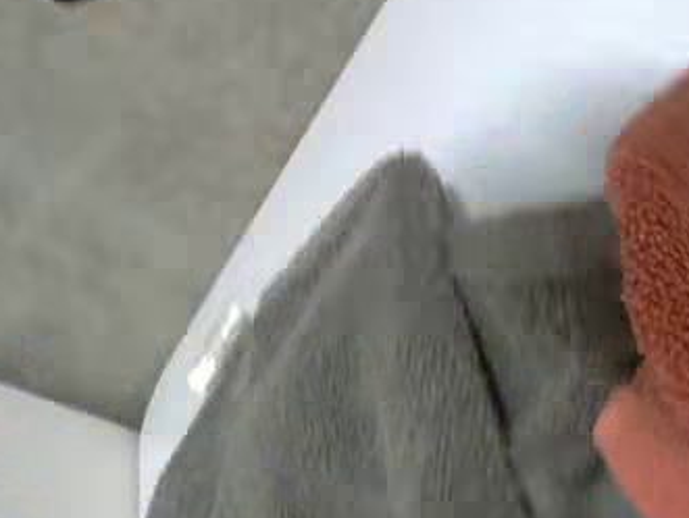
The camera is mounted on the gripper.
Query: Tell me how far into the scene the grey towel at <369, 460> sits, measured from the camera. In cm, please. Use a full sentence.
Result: The grey towel at <369, 460> appears at a camera distance of 24.0 cm.
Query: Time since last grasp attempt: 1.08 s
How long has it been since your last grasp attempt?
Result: It has been 1.08 s since my last grasp attempt.
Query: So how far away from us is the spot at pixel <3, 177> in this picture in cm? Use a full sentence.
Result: Seen from the camera, the spot at pixel <3, 177> lies at a depth of 54.6 cm.
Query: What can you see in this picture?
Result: A grey towel lies against a smooth white surface with a raised edge, with a fuzzy reddish-orange fabric at the right and a mottled grey surface beyond.
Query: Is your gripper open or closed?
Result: Can't tell; it isn't clearly visible
